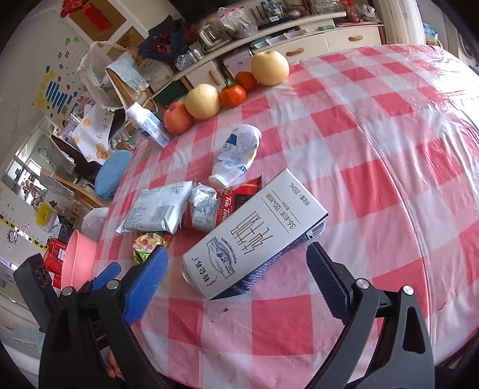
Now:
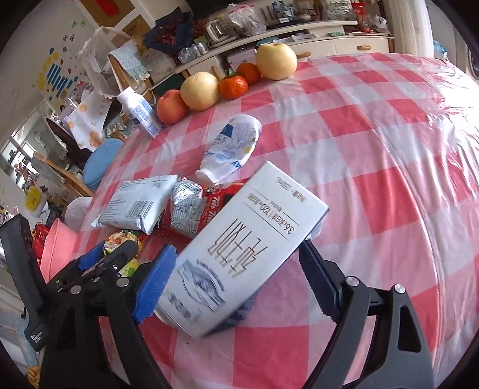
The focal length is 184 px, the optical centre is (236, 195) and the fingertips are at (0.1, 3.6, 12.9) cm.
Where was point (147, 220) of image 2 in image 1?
[171, 222]
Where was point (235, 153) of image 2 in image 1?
[240, 159]
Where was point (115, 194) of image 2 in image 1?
[136, 202]
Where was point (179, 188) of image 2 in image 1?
[196, 192]
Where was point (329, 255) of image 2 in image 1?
[323, 241]
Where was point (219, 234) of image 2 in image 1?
[240, 221]
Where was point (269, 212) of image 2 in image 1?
[279, 209]
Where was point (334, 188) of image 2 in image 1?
[324, 182]
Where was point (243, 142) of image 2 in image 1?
[246, 149]
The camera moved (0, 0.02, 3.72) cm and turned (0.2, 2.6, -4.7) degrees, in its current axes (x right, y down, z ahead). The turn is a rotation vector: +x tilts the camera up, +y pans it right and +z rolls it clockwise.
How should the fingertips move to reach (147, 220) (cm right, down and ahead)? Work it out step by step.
Match in image 1: (171, 222)
Lens distortion: too large to triangulate
Estimated depth ≈ 18.0 cm
Right of the camera ≈ -9.6 cm
Down from the camera ≈ 2.7 cm
From the fingertips = (right, down, depth) − fingertips = (-9.6, 2.7, 18.0) − (0.1, 3.6, 12.9) = (-9.7, -0.9, 5.1) cm
Between the fingers? no
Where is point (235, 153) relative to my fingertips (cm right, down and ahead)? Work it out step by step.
Match in image 1: (240, 159)
Lens distortion: small
Without the rotation = (240, 159) rotated by (-0.2, -2.6, 4.7) degrees = (235, 160)
Parallax in y = 160 − 153 = 7 px, too small to triangulate
Estimated depth ≈ 19.3 cm
Right of the camera = (x − centre x) × depth / focal length = (235 − 236) × 19.3 / 184 = -0.1 cm
Down from the camera = (y − centre y) × depth / focal length = (153 − 195) × 19.3 / 184 = -4.4 cm
From the fingertips = (right, down, depth) − fingertips = (-0.1, -4.4, 19.3) − (0.1, 3.6, 12.9) = (-0.2, -8.0, 6.4) cm
Between the fingers? no
